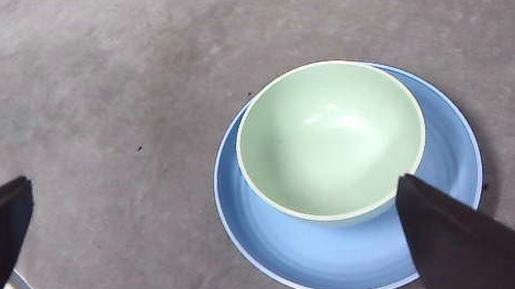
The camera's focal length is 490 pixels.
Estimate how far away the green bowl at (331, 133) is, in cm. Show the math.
Actual size ~ 12.6 cm
Edges: (322, 219), (339, 61)
Apparent size = sqrt((339 - 322)**2 + (219 - 61)**2) = 159 px
Distance = focal length * actual size / apparent size = 490 * 12.6 / 159 = 38.8 cm
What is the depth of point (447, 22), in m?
0.463
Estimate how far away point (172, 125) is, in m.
0.494
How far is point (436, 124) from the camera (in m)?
0.392
